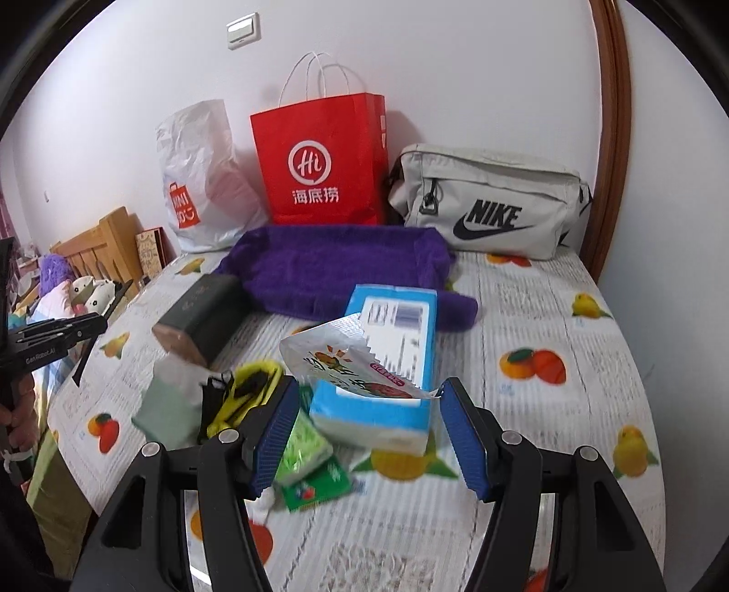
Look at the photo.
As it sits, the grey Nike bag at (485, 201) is 6.4 inches tall.
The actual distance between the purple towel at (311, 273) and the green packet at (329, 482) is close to 12.6 inches.
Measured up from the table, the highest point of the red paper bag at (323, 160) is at 10.2 inches.
